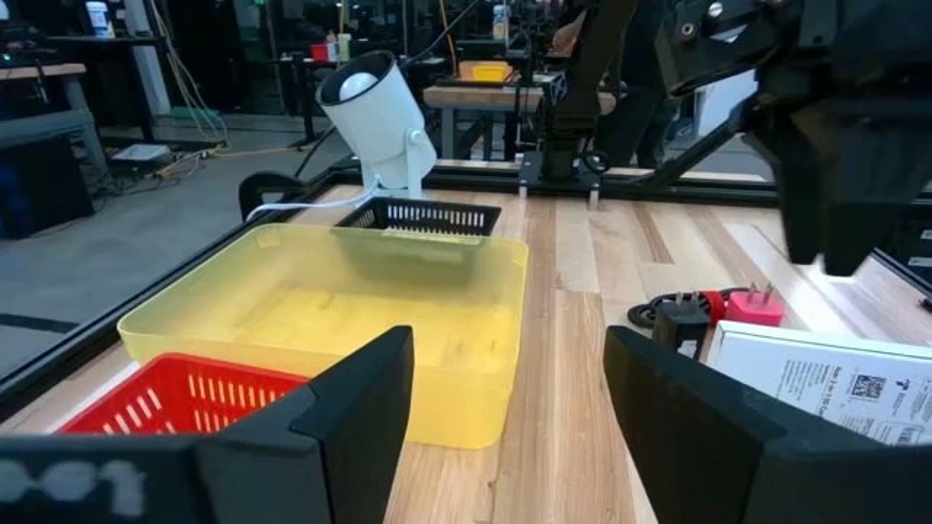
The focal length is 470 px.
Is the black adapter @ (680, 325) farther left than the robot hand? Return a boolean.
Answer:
False
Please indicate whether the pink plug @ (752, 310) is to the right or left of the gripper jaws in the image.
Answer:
Right.
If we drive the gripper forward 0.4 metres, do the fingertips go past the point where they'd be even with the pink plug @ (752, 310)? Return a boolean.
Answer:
True
